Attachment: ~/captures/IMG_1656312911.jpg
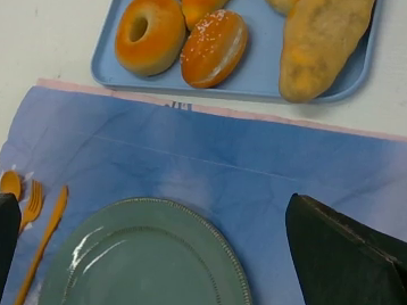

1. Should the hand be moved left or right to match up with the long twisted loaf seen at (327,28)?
right
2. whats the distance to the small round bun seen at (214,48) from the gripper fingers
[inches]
11.8
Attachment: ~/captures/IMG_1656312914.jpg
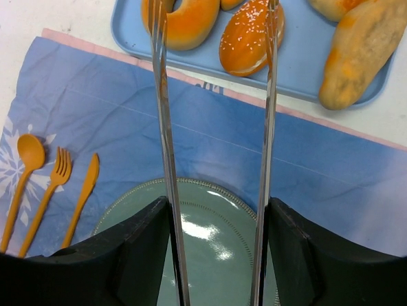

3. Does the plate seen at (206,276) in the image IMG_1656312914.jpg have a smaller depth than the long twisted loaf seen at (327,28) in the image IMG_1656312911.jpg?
yes
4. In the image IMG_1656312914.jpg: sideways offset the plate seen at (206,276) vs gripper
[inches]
left 0.5
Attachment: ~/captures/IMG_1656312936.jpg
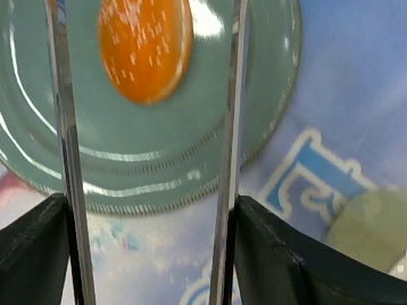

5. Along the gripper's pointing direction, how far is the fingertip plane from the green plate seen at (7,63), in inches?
6.0
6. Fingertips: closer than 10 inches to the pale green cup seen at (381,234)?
yes
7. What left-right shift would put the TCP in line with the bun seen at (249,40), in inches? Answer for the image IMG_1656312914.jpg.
right 1.1
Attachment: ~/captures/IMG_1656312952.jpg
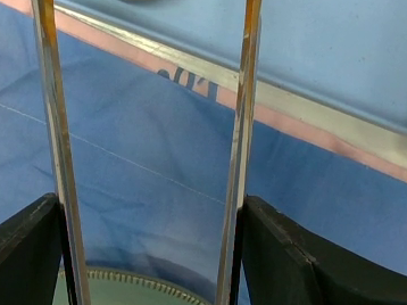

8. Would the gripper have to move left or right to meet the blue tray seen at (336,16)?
right
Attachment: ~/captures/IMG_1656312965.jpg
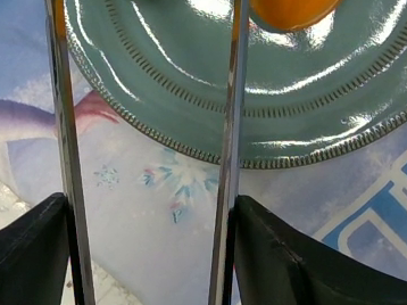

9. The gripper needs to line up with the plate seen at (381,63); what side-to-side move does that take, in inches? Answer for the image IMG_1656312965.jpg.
right 4.6
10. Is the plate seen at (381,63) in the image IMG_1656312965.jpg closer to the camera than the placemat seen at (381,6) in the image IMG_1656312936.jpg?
yes
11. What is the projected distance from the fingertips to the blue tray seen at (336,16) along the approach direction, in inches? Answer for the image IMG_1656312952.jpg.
4.5
